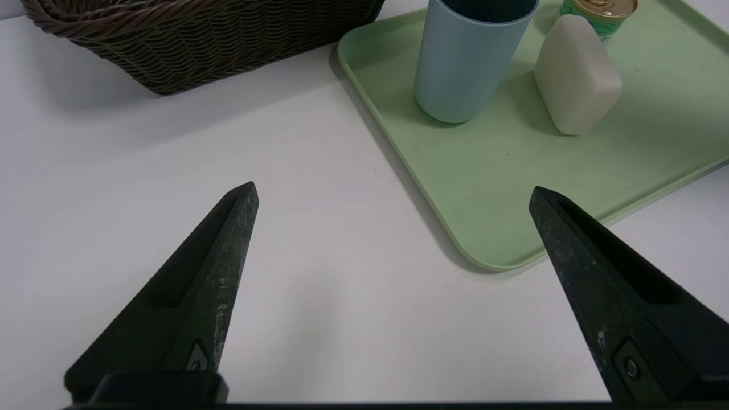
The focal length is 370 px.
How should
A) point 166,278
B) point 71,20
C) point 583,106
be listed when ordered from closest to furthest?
1. point 166,278
2. point 71,20
3. point 583,106

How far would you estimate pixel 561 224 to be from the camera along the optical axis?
103 mm

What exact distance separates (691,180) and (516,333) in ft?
0.70

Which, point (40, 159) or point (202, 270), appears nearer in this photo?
point (202, 270)

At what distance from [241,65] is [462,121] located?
0.672 feet

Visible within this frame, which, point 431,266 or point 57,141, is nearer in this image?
point 431,266

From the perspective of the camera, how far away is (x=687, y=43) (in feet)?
1.25

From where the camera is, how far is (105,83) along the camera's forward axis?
331 mm

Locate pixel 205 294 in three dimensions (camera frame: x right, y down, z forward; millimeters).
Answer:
(-35, 19, 80)

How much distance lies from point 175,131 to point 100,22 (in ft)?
0.32

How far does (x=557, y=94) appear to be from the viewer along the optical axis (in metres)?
0.31

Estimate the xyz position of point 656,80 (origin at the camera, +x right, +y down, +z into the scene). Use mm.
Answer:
(286, -124, 354)

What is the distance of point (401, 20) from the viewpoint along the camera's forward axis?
37.0 centimetres

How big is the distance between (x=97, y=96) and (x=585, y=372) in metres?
0.44

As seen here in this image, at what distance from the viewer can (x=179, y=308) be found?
0.07 meters

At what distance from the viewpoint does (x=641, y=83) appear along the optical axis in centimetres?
35.2

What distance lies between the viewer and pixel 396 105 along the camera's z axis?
1.072 ft
